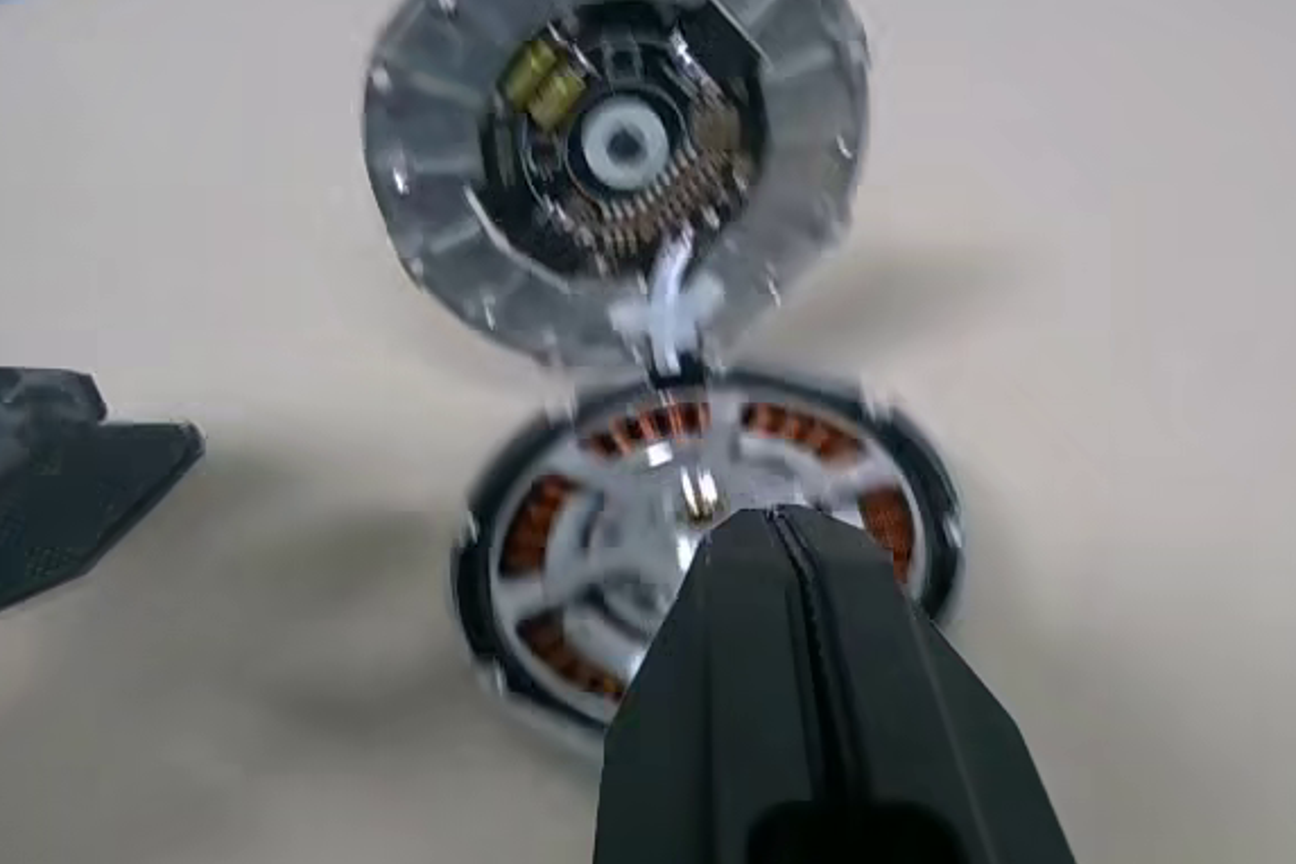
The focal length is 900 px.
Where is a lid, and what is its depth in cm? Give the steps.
Pixel: (618, 87)
Edges: (365, 132), (865, 132)
Apparent span = 865 − 365 = 500 px
Real span ≈ 9.2 cm
Distance from the camera = focal length × real span ÷ apparent span = 900 × 9.2 ÷ 500 = 16.6 cm
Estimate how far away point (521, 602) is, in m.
0.161
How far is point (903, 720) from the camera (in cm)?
6.2
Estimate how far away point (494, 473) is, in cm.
18.1
